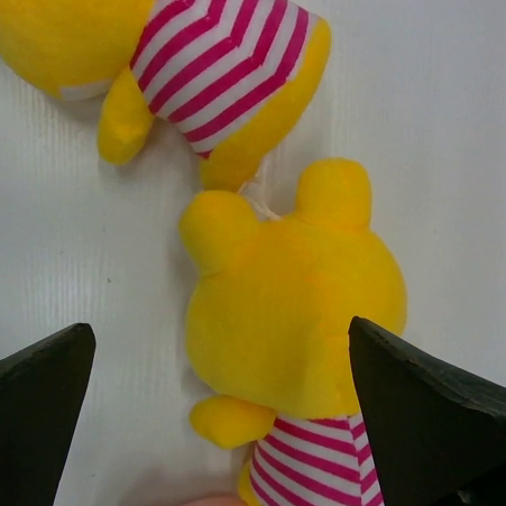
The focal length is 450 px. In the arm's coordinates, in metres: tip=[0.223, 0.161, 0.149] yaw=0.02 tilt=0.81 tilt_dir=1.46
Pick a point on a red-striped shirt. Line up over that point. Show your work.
Red-striped shirt: pixel (209, 61)
Going straight down, the gripper lands at: (207, 303)
Error right in the image: about 0.001 m
Error up in the image: about 0.106 m
Image right, in the arm's axes = (cos(yaw), sin(yaw)) = (cos(0.02), sin(0.02)) = (1.000, 0.020)
Image up, in the arm's axes = (-sin(yaw), cos(yaw)) = (-0.020, 1.000)
Move = error right * image right + error up * image up = 0.001 * (1.000, 0.020) + 0.106 * (-0.020, 1.000) = (-0.001, 0.106) m
Target = tip + move = (0.223, 0.161) + (-0.001, 0.106) = (0.222, 0.267) m
Distance to move = sqrt((-0.001)^2 + 0.106^2) = 0.106 m
Lined up already (within 0.02 m)? 0.106 >= 0.02, so no
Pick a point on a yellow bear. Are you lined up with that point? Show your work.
Yellow bear: pixel (284, 285)
Going straight down, the gripper lands at: (207, 303)
Error right in the image: about 0.033 m
Error up in the image: about 0.010 m
Image right, in the arm's axes = (cos(yaw), sin(yaw)) = (cos(0.02), sin(0.02)) = (1.000, 0.020)
Image up, in the arm's axes = (-sin(yaw), cos(yaw)) = (-0.020, 1.000)
Move = error right * image right + error up * image up = 0.033 * (1.000, 0.020) + 0.010 * (-0.020, 1.000) = (0.033, 0.011) m
Target = tip + move = (0.223, 0.161) + (0.033, 0.011) = (0.256, 0.172) m
Distance to move = sqrt(0.033^2 + 0.011^2) = 0.035 m
Lined up (within 0.02 m)? 0.035 >= 0.02, so no
